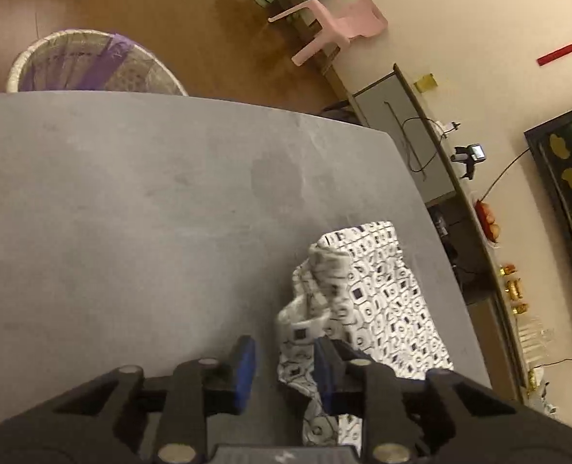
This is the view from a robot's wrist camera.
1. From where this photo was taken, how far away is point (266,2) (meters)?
About 1.748 m
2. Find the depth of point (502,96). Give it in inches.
About 60.8 in
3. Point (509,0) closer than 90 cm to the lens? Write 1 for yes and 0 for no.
0
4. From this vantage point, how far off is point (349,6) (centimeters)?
About 181.3 cm
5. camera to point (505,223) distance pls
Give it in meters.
About 1.667 m
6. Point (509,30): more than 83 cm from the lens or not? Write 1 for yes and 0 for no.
1
